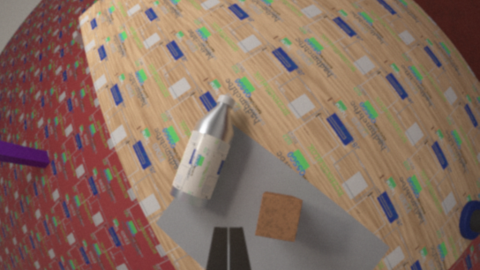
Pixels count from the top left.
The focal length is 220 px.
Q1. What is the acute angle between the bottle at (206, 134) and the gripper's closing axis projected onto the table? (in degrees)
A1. 69°

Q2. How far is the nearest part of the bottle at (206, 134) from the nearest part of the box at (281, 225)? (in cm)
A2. 8 centimeters

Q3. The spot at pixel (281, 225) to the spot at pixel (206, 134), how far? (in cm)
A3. 18 centimeters

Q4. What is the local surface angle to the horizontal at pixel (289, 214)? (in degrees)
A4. 0°

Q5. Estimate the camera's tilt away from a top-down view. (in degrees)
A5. 16°

